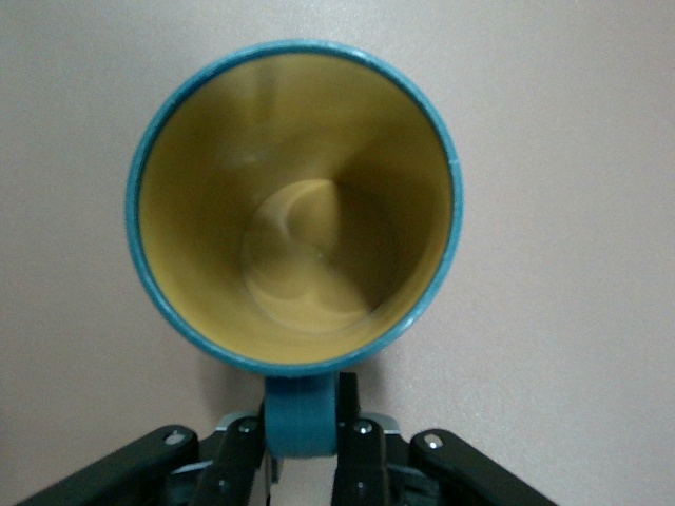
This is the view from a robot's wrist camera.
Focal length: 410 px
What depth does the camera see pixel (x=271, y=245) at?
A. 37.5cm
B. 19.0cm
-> B
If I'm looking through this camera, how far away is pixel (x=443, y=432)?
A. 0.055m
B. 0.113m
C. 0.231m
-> B
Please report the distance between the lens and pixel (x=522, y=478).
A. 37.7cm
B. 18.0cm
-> B
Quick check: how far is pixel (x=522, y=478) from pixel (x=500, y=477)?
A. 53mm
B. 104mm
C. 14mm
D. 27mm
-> B
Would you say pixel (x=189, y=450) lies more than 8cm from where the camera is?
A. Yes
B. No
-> A
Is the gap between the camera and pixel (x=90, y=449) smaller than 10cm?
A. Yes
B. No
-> B
